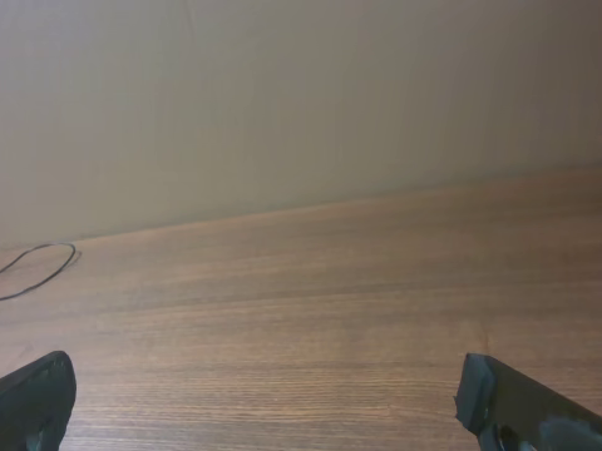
How far back from the lens is the point at column 147, row 407? Use a full sentence.
The photo places the point at column 147, row 407 at a depth of 0.33 m.
The point at column 411, row 171 is how far from the camera? Use a full sentence.
The scene depth at the point at column 411, row 171 is 0.60 m.
How far is the point at column 492, row 57 from where the picture was taken? Use a full sentence.
From where the picture was taken, the point at column 492, row 57 is about 0.52 m away.
Estimate the distance from the camera to the point at column 368, row 173. Use a full sentence.
From the viewpoint of this photo, the point at column 368, row 173 is 0.61 m away.
What depth does the camera see the point at column 153, row 124 at? Use a full sentence.
The point at column 153, row 124 is at a depth of 0.61 m.
Need to know if the point at column 513, row 404 is further from the camera than the point at column 232, row 223. Return a boolean.
false
